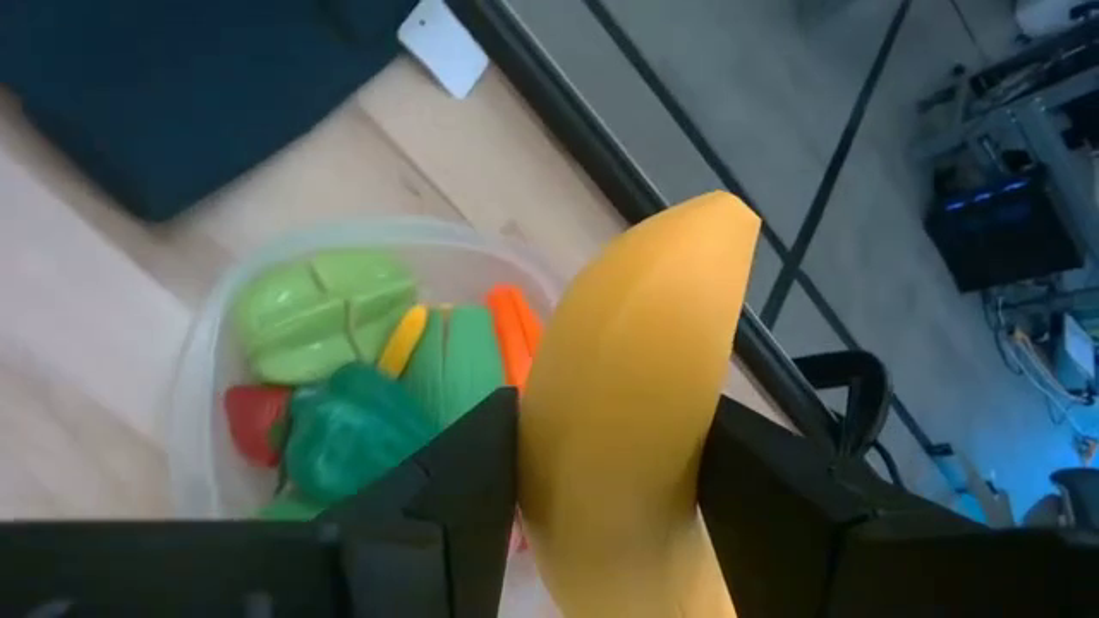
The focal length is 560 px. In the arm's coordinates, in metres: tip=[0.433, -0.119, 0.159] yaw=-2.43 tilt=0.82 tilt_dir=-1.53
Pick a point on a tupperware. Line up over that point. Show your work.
Tupperware: at (194, 387)
Spot straight below the gripper: (417, 428)
Offset right in the picture ≈ -0.067 m
Offset up in the picture ≈ 0.013 m
Picture right, in the arm's axes = (cos(yaw), sin(yaw)) = (cos(-2.43), sin(-2.43)) = (-0.757, -0.653)
Picture up, in the arm's axes = (-sin(yaw), cos(yaw)) = (0.653, -0.757)
Move = offset right * picture right + offset up * picture up = -0.067 * (-0.757, -0.653) + 0.013 * (0.653, -0.757) = (0.059, 0.034) m
New position = tip + move = (0.433, -0.119) + (0.059, 0.034) = (0.492, -0.085) m
Distance to move = sqrt(0.059^2 + 0.034^2) = 0.068 m
Lined up before moving (within 0.02 m)? 0.068 >= 0.02, so no
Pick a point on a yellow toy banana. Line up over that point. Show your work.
Yellow toy banana: at (636, 378)
Spot straight below the gripper: (417, 428)
Offset right in the picture ≈ -0.014 m (as if seen from straight overhead; perspective puts the point's pixel right of the landing spot)
Offset up in the picture ≈ 0.002 m
Picture right, in the arm's axes = (cos(yaw), sin(yaw)) = (cos(-2.43), sin(-2.43)) = (-0.757, -0.653)
Picture up, in the arm's axes = (-sin(yaw), cos(yaw)) = (0.653, -0.757)
Move = offset right * picture right + offset up * picture up = -0.014 * (-0.757, -0.653) + 0.002 * (0.653, -0.757) = (0.012, 0.008) m
New position = tip + move = (0.433, -0.119) + (0.012, 0.008) = (0.445, -0.111) m
Distance to move = sqrt(0.012^2 + 0.008^2) = 0.014 m
Lined up before moving (within 0.02 m)? 0.014 < 0.02, so yes
